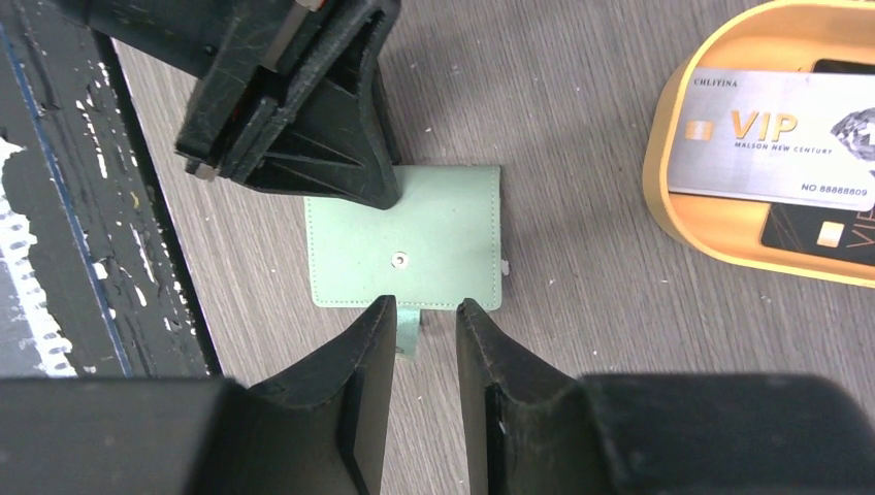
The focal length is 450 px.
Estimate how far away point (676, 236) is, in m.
0.197
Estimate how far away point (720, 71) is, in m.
0.199
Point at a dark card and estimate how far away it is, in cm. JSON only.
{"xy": [828, 232], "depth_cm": 20.0}
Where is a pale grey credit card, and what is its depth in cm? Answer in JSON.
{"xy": [776, 128], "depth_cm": 19.6}
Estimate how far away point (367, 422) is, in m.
0.088
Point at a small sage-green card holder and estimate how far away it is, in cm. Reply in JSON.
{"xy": [414, 252], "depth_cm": 23.6}
